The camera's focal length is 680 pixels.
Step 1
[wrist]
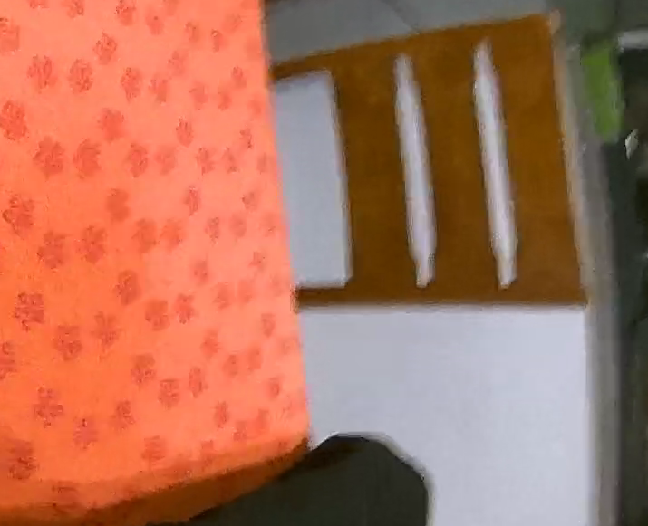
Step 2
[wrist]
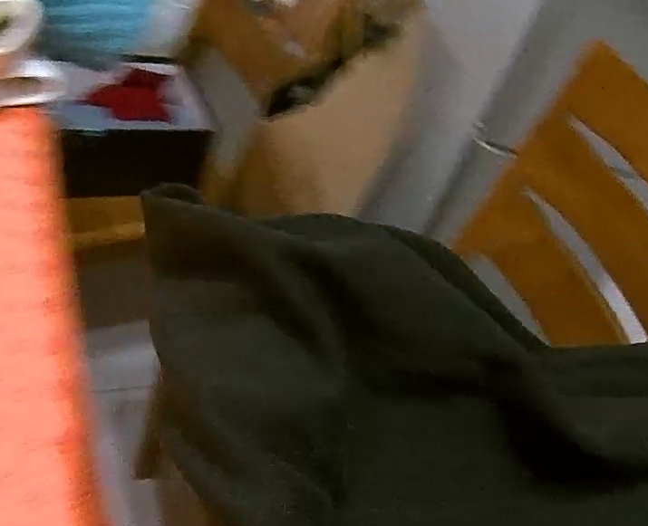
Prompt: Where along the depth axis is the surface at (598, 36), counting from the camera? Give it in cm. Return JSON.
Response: {"result_cm": 97.9}

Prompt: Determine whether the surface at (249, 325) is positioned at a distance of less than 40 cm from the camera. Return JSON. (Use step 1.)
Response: {"result": true}

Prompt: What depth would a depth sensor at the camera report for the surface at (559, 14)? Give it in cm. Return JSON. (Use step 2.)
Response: {"result_cm": 93.4}

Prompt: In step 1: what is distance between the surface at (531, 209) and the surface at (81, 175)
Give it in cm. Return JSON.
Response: {"result_cm": 78.7}

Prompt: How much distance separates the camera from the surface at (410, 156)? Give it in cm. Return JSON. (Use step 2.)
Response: {"result_cm": 121.8}

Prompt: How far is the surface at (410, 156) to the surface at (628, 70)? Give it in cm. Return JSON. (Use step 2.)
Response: {"result_cm": 50.9}

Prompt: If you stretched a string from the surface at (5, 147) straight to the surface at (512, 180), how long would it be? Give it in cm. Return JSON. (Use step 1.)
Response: {"result_cm": 81.9}

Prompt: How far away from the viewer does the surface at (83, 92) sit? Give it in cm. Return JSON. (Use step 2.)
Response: {"result_cm": 101.4}

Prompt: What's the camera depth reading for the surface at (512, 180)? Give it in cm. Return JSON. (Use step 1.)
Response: {"result_cm": 92.0}

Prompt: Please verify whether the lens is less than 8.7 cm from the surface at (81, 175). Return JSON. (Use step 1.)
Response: {"result": false}

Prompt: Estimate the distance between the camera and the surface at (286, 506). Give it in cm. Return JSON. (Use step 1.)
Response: {"result_cm": 25.8}

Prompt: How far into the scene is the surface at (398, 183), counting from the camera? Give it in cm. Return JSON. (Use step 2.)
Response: {"result_cm": 125.2}

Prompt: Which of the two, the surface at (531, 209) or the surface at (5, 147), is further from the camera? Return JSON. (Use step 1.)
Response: {"result": "surface at (531, 209)"}

